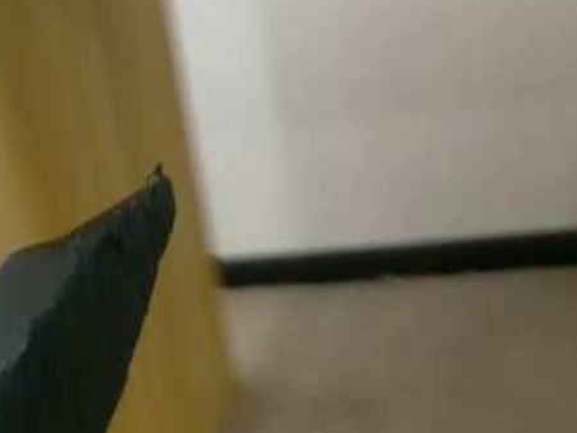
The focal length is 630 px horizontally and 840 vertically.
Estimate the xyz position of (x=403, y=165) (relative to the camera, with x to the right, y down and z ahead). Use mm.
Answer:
(211, -69, 1110)

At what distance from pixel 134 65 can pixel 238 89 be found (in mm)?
411

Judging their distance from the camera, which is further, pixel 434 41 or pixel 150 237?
pixel 434 41

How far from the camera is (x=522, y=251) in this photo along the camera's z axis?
3.509 feet

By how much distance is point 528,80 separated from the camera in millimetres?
1005

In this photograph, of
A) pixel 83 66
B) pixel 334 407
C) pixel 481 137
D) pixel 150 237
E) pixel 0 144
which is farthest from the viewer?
pixel 481 137

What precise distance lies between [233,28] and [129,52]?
1.334 ft

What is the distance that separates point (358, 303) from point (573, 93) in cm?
46.4

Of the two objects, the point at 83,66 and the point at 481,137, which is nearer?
the point at 83,66

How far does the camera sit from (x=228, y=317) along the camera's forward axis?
119.0cm

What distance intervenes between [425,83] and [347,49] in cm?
14.6

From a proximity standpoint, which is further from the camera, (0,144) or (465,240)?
(465,240)

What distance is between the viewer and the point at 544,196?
1039 millimetres

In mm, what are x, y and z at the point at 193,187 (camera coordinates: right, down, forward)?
(-126, -31, 899)

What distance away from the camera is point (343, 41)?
1.095 m

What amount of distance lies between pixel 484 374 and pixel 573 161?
34.3 centimetres

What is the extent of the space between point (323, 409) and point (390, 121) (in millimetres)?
409

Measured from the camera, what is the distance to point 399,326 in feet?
3.381

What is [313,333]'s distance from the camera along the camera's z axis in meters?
1.079

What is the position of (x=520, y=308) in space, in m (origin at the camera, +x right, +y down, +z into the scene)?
(0.385, 0.115, 0.989)

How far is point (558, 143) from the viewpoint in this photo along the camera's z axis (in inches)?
39.79

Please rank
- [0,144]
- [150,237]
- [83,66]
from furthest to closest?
[83,66] > [0,144] > [150,237]

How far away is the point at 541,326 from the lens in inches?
36.81
